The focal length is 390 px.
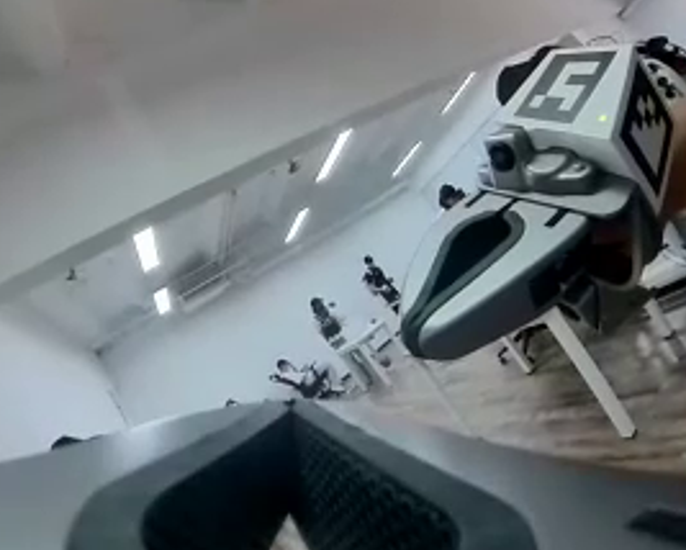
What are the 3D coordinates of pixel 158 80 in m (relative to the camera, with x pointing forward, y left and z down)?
(1.902, 1.053, -1.111)

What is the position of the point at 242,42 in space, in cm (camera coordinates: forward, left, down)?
(218.8, 62.6, -150.8)

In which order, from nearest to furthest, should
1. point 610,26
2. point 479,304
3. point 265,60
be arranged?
point 479,304, point 265,60, point 610,26

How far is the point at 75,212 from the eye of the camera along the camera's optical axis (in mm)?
1562

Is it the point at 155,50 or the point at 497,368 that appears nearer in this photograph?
the point at 155,50

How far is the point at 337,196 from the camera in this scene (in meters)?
5.702

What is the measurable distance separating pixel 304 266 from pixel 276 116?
13.042ft

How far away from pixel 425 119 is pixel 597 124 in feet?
18.647

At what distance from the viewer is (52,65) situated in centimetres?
166.7

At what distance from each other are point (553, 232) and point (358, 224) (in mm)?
6091

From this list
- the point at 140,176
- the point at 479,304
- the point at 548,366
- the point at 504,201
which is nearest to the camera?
the point at 479,304

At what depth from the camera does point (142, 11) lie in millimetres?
1935

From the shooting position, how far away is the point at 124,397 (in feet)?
15.753

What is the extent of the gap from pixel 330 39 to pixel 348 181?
3069 millimetres

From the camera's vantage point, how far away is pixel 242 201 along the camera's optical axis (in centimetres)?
433.0

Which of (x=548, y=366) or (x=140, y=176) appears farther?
(x=548, y=366)

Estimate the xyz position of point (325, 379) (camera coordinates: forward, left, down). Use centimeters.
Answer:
(550.8, 23.8, 148.4)

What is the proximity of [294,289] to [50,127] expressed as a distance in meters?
4.470

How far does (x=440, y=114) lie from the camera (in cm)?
551.0

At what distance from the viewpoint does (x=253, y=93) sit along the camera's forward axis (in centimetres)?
210.7

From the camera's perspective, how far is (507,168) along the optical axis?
222mm

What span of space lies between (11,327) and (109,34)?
2590mm

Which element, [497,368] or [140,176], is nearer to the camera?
[140,176]
